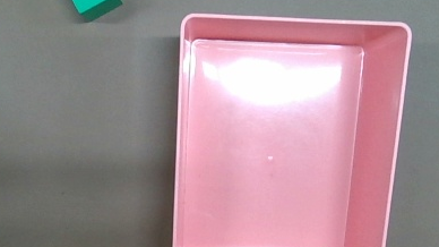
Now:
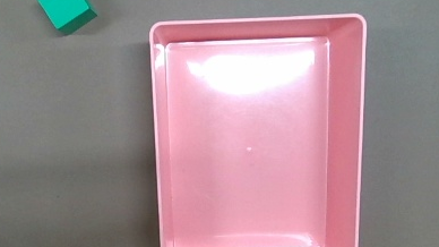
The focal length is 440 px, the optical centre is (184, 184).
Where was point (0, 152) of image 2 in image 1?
[6, 140]
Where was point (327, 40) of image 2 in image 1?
[362, 50]
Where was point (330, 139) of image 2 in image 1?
[357, 155]
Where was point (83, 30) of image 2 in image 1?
[106, 17]
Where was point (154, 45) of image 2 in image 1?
[184, 39]
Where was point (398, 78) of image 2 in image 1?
[433, 96]
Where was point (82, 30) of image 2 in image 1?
[105, 17]
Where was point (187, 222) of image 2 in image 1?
[198, 230]
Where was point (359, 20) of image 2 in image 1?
[404, 30]
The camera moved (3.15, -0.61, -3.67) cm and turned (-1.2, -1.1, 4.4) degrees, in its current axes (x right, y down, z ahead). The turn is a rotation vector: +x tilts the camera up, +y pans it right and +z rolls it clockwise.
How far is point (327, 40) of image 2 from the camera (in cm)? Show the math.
In image 1: (362, 50)
Lens distortion: small
With the camera's turn undone = (362, 50) rotated by (1.2, 1.1, -4.4) degrees = (362, 25)
Disparity in x = 362 - 327 = 35 px
Pixels from centre = 362 - 184 = 178 px
Depth = (focal length × move right - pixels from centre × move ahead) / disparity = (440 × 3.15 - 178 × (-3.67)) / 35 = (1386 - (-653.26)) / 35 = 2039.26 / 35 = 58.3 cm
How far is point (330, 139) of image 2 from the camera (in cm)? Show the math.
In image 1: (357, 155)
Lens distortion: small
With the camera's turn undone = (357, 155) rotated by (1.2, 1.1, -4.4) degrees = (364, 132)
Disparity in x = 364 - 330 = 34 px
Pixels from centre = 364 - 184 = 180 px
Depth = (focal length × move right - pixels from centre × move ahead) / disparity = (440 × 3.15 - 180 × (-3.67)) / 34 = (1386 - (-660.6)) / 34 = 2046.6 / 34 = 60.2 cm
